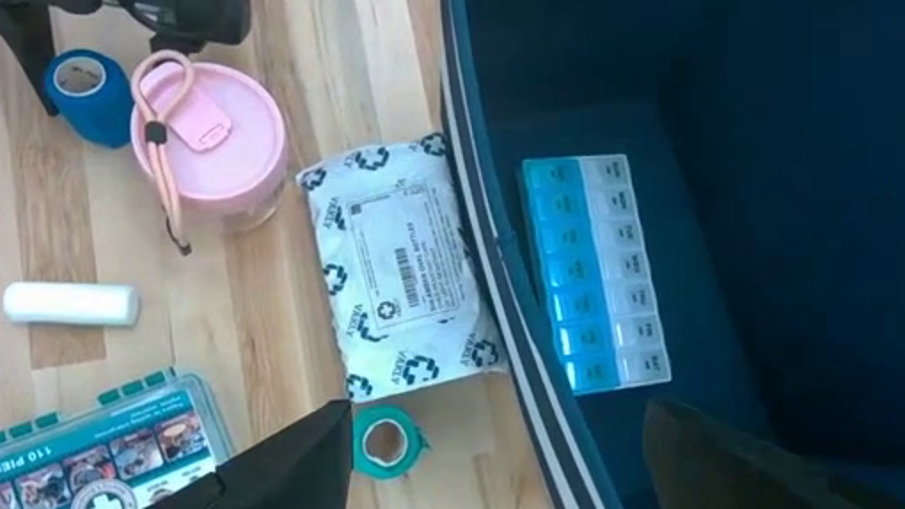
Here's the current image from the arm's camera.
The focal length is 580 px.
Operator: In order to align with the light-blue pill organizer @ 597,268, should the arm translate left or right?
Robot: Right for the light-blue pill organizer @ 597,268.
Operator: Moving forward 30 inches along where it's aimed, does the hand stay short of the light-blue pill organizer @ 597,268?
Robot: no
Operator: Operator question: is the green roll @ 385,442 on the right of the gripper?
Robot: no
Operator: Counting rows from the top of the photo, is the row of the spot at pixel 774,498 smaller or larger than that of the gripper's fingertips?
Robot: The row number is larger for the spot at pixel 774,498.
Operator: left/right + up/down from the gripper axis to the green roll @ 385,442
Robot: It's 0.052 meters left and 0.153 meters down in the gripper's frame.
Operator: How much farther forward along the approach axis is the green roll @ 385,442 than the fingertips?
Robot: Approximately 0.236 meters.
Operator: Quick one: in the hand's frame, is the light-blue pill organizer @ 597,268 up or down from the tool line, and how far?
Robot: The gripper should go 0.060 meters down.
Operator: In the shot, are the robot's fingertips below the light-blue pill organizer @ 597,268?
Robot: Yes.
